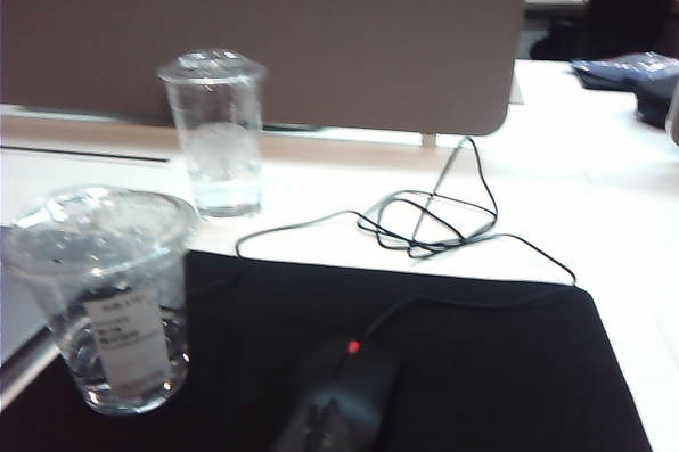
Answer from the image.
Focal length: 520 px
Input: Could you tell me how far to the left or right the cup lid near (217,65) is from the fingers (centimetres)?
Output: left 13.9
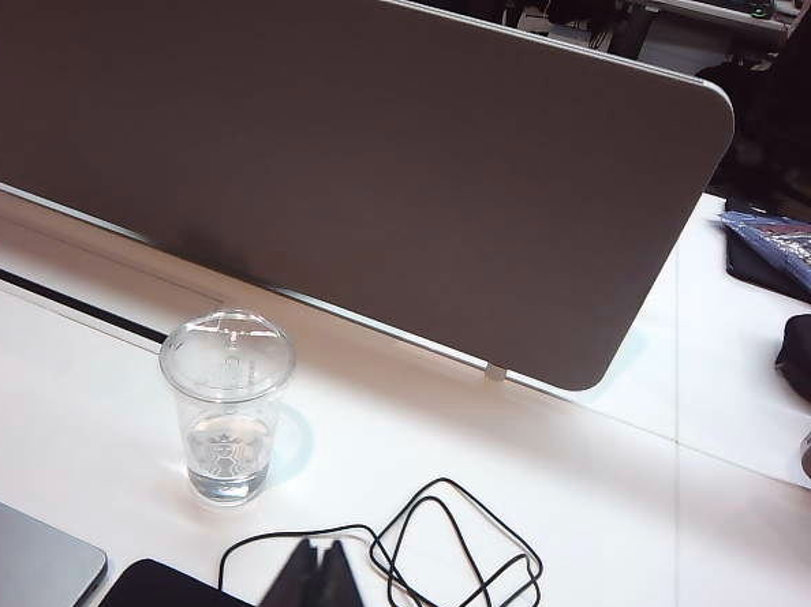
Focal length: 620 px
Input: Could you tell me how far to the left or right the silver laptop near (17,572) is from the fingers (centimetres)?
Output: left 24.7
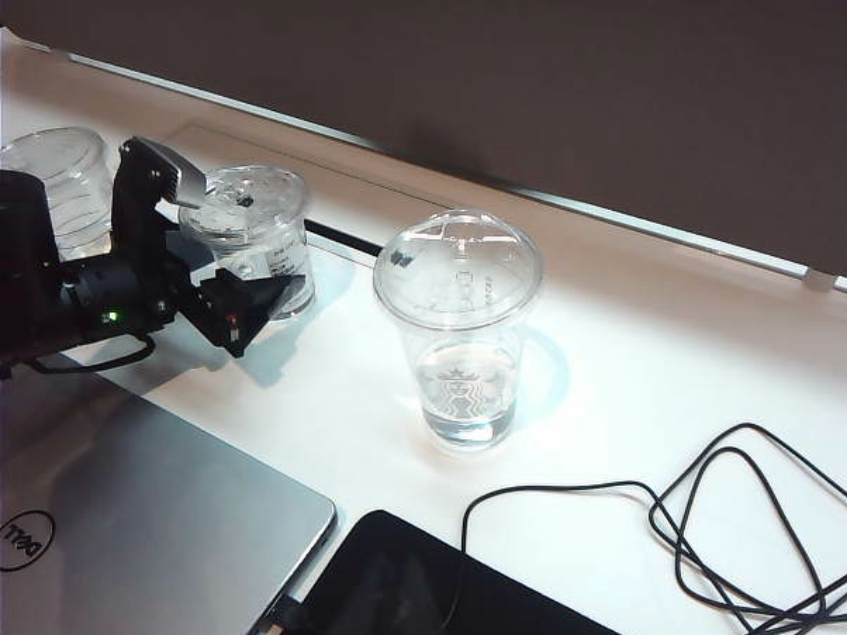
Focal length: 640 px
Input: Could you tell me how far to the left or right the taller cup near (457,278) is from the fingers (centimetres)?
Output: right 0.3
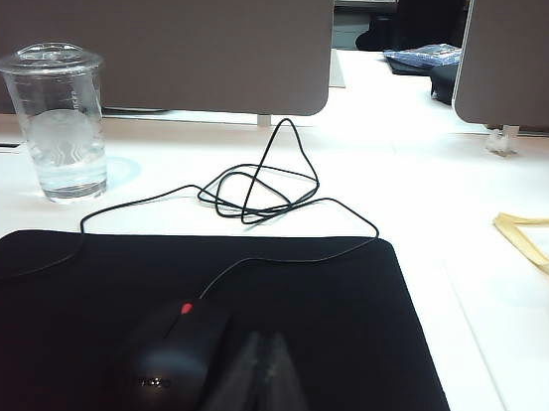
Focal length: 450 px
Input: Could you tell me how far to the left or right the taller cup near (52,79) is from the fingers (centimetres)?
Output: left 23.5
